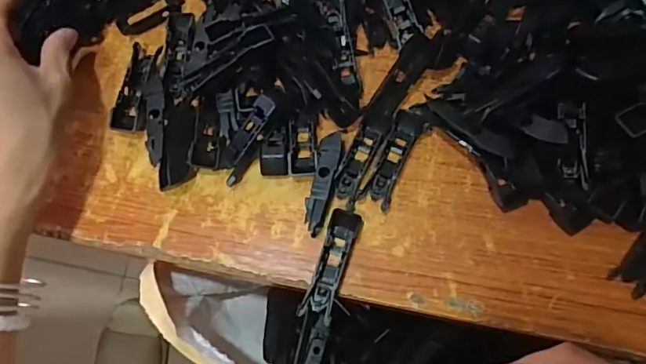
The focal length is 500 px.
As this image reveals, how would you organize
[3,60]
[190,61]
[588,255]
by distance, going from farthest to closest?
[190,61] > [588,255] > [3,60]

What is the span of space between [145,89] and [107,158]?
0.05 metres

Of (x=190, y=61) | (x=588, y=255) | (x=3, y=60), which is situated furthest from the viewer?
(x=190, y=61)

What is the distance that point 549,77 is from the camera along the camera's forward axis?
0.29 metres

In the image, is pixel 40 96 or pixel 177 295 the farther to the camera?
pixel 177 295

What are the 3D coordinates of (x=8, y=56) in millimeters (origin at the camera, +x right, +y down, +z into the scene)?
(-172, -69, 273)

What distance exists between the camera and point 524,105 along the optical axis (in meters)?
0.31

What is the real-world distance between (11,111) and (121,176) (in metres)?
0.08

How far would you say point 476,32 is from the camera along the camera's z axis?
1.132 ft

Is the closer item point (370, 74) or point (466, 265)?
point (466, 265)

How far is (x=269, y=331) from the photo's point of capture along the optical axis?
1.290 ft

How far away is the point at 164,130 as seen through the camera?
1.071 feet

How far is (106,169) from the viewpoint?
1.105 feet

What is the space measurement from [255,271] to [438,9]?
0.740ft

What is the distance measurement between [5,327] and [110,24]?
8.60 inches

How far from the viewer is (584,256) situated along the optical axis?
1.010 feet

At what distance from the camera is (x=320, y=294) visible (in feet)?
1.00

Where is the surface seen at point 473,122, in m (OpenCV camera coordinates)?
(0.092, -0.036, 0.307)

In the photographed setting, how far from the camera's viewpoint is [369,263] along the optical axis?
12.32 inches

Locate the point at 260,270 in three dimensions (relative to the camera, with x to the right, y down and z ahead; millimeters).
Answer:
(-39, 55, 313)

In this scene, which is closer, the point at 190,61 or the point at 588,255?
the point at 588,255

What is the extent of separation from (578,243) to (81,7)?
1.204 ft

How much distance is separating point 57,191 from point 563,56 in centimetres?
33.0
